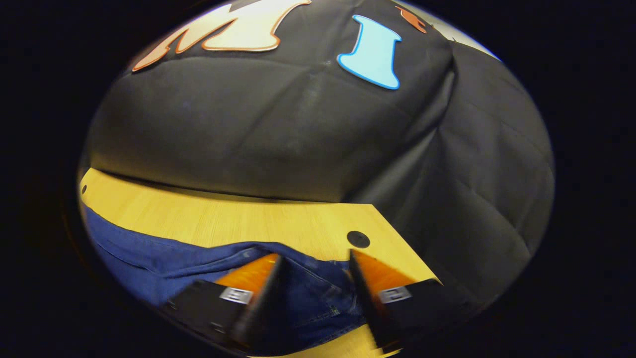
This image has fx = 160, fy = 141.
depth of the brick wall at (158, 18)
brick wall not found
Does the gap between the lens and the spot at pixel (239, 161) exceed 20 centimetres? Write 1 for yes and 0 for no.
1
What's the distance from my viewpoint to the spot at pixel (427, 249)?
approx. 49.3 centimetres
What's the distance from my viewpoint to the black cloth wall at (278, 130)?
approx. 30.3 centimetres
